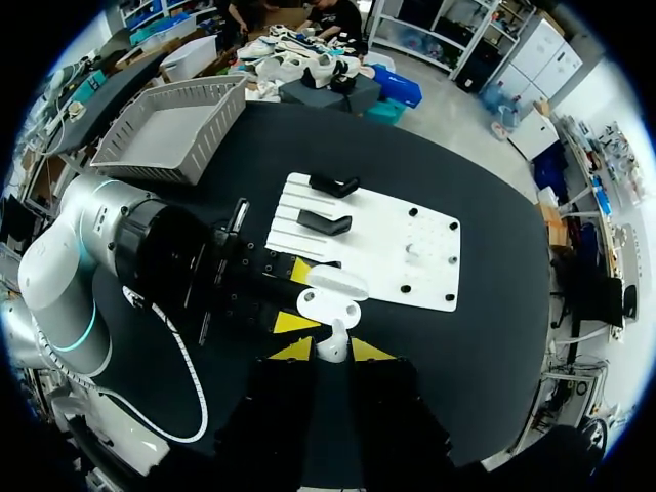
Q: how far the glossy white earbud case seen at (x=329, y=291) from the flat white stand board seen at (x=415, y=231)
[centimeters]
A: 21.0 cm.
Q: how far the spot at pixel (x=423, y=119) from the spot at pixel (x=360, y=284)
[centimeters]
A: 192.5 cm.
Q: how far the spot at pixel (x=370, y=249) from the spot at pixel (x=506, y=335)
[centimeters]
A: 33.8 cm.
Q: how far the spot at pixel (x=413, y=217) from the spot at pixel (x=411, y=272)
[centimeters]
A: 8.7 cm.
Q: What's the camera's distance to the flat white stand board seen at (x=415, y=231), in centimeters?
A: 31.5 cm.
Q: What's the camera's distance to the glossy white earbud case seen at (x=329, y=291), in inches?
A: 6.5 in.
